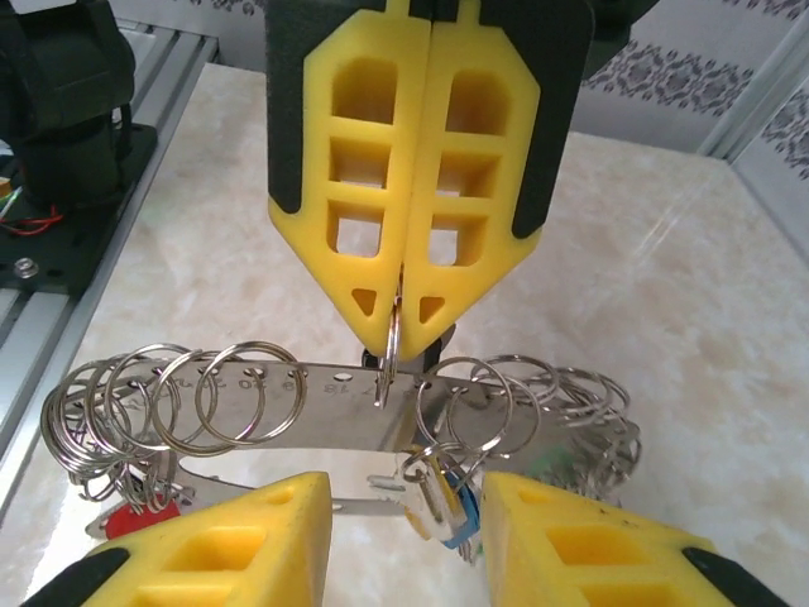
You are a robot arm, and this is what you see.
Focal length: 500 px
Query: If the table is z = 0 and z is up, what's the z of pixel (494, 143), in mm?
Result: 253 mm
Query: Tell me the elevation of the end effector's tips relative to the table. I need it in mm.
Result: 204 mm
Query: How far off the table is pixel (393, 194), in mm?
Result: 242 mm
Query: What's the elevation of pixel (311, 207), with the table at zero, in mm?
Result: 237 mm
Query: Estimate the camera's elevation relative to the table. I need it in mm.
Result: 296 mm
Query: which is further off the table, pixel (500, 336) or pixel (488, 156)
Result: pixel (488, 156)
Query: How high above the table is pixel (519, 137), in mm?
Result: 255 mm
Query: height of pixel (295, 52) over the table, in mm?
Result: 258 mm
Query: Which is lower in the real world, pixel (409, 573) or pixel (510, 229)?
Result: pixel (409, 573)
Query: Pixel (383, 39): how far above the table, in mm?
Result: 263 mm
